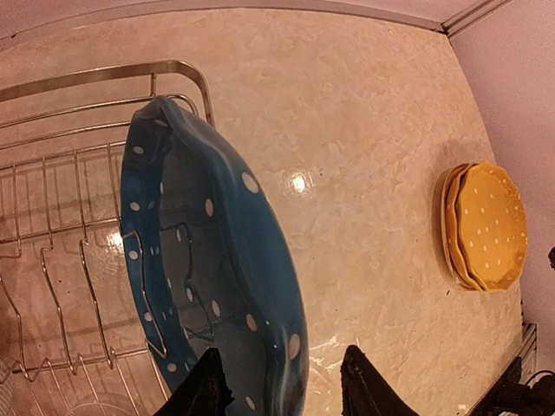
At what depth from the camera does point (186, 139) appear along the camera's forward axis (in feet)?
0.305

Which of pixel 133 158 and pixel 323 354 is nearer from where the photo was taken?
pixel 133 158

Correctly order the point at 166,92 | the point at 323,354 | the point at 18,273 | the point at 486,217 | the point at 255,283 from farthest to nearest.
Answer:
the point at 486,217, the point at 323,354, the point at 166,92, the point at 18,273, the point at 255,283

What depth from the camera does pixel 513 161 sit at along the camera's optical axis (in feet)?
1.683

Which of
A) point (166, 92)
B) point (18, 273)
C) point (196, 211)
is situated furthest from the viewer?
point (166, 92)

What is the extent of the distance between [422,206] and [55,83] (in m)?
0.418

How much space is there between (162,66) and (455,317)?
1.575ft

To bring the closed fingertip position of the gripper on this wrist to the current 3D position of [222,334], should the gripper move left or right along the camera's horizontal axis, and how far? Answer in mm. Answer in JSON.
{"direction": "left", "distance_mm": 25}

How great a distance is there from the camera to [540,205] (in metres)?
0.475

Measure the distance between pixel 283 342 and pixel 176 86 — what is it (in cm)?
27.5

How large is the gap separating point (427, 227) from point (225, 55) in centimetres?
33.3

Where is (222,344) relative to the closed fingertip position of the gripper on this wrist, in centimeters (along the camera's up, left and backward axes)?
(-0.9, 2.6, -2.9)

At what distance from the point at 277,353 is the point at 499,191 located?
480 mm

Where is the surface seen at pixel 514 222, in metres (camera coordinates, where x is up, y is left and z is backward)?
(-0.022, -0.388, -0.400)

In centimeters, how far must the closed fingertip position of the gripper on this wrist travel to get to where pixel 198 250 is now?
6.3

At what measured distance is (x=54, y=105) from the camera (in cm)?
22.7

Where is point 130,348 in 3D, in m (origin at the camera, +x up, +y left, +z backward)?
(-0.124, 0.131, -0.230)

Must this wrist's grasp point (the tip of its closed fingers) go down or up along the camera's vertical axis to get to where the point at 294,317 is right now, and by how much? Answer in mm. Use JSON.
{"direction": "up", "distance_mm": 20}

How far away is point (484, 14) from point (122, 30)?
671mm

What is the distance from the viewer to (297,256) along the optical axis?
0.304 m

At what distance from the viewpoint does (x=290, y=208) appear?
30.8 centimetres

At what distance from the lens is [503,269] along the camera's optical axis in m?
0.377

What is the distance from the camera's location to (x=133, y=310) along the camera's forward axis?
0.776ft

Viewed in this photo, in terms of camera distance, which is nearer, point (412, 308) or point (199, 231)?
point (199, 231)

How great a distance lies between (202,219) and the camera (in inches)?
4.87

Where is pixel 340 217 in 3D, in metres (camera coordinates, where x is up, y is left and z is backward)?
(-0.010, -0.067, -0.330)

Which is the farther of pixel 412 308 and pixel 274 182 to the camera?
pixel 412 308
